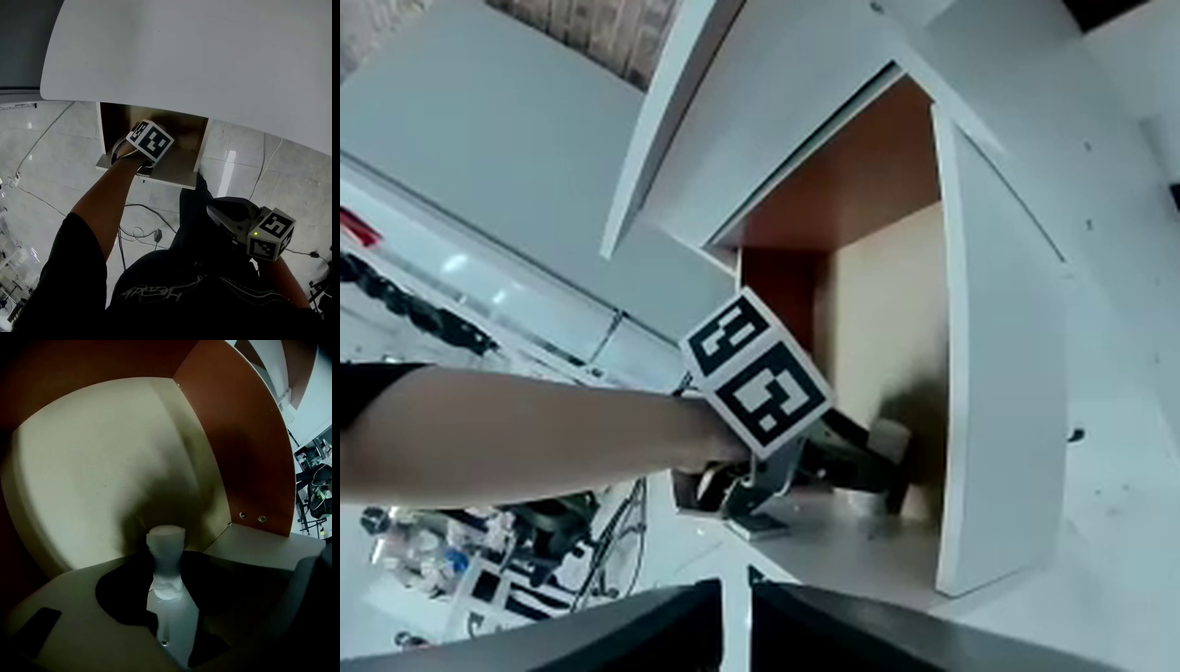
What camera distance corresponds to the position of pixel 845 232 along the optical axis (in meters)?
0.420

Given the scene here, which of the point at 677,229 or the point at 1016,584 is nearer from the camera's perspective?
the point at 1016,584

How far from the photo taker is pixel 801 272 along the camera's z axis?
0.513 metres

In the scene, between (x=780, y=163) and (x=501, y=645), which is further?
(x=780, y=163)

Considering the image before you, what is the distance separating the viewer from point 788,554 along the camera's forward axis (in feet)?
0.773

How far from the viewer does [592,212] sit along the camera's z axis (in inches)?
32.04

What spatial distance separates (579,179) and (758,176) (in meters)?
0.664

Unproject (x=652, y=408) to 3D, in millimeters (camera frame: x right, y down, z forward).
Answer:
(-68, 46, 253)

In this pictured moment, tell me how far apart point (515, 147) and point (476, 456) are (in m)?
0.805

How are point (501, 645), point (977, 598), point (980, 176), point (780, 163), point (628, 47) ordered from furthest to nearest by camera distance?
point (628, 47) > point (780, 163) > point (980, 176) > point (977, 598) > point (501, 645)

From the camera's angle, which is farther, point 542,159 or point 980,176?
point 542,159

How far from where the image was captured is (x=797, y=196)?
338 millimetres

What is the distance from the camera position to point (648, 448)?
9.62 inches

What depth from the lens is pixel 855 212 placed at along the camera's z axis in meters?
0.371

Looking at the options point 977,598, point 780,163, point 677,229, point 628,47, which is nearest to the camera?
point 977,598

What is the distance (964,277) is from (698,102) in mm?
193

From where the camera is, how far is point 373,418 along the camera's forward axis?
0.577 feet

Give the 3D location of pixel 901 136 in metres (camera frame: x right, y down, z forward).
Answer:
(0.092, -0.129, 0.248)

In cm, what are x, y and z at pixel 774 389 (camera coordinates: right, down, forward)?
(0.9, 3.0, 23.4)

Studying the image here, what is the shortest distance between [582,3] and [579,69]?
0.518ft

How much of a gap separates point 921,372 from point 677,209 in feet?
0.896

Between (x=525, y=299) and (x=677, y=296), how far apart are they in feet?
1.128

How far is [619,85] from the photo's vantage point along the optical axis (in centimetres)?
87.8
